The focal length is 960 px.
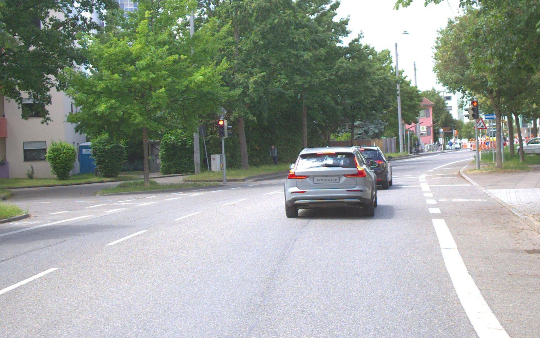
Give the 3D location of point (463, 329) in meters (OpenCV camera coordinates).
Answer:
(1.65, 1.37, 8.14)

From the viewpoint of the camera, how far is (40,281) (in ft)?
37.3

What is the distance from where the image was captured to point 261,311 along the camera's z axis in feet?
29.1

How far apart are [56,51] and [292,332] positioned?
140 ft

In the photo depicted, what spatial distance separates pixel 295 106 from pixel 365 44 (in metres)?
8.82

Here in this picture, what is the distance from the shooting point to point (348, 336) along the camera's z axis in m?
7.80

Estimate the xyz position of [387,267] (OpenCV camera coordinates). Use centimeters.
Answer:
(151, 127, 1211)

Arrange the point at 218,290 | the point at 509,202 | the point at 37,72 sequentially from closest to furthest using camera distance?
1. the point at 218,290
2. the point at 509,202
3. the point at 37,72

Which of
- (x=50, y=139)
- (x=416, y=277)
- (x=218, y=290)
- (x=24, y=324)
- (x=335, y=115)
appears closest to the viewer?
(x=24, y=324)

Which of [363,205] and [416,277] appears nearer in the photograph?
[416,277]

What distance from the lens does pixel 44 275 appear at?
11890mm

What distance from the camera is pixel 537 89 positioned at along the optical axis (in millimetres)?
42448

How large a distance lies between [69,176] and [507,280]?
4962cm

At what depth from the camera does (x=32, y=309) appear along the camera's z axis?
9.27 meters

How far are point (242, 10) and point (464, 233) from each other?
3779cm

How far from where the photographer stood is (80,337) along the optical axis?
7.81 meters

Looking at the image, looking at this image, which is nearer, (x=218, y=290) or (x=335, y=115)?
(x=218, y=290)

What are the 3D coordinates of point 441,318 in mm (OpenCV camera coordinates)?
(1549, 1359, 8606)

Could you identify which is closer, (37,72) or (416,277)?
(416,277)

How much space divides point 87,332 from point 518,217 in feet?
45.5

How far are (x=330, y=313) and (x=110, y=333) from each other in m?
2.01

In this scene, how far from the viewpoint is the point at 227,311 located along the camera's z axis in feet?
28.9

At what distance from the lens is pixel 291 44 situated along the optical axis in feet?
174
